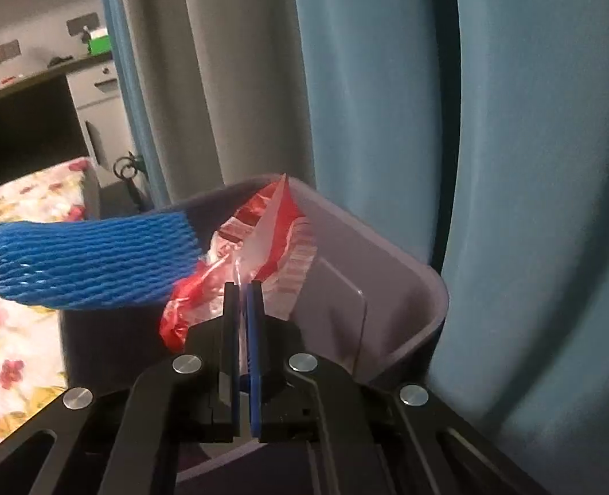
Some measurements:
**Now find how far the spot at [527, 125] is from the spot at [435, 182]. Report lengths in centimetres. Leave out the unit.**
10.0

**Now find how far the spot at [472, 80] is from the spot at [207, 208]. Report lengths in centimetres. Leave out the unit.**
26.3

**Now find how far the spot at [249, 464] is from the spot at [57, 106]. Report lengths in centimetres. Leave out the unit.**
156.0

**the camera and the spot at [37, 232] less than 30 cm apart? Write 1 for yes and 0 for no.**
1

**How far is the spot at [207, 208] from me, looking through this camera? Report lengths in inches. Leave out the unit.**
13.0

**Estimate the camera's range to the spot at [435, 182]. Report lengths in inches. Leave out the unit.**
8.2

